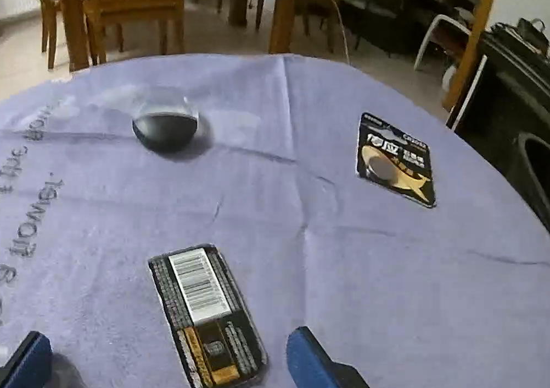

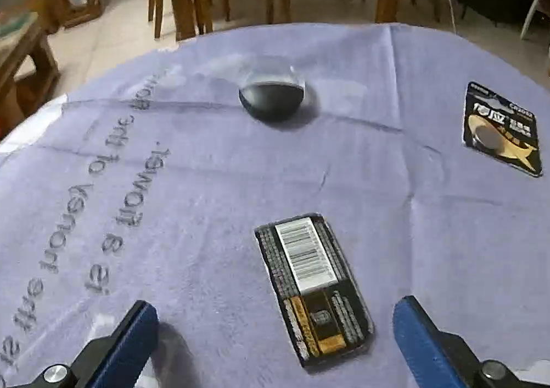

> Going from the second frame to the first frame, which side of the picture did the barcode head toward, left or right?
left
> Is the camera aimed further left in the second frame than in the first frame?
yes
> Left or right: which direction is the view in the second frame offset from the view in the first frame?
left
